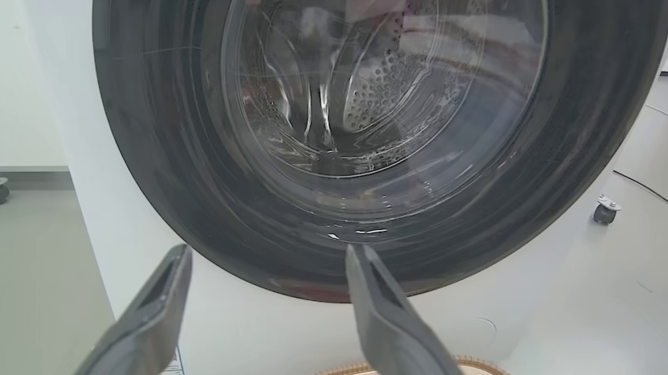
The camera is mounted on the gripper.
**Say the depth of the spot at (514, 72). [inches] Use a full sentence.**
From the viewpoint of this photo, the spot at (514, 72) is 16.8 inches away.

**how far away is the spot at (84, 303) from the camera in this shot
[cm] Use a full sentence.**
The spot at (84, 303) appears at a camera distance of 67.3 centimetres.

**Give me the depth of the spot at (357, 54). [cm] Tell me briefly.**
The spot at (357, 54) is at a depth of 40.7 centimetres.

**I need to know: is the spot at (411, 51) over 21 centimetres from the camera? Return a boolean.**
True

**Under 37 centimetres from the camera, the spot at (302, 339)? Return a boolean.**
False

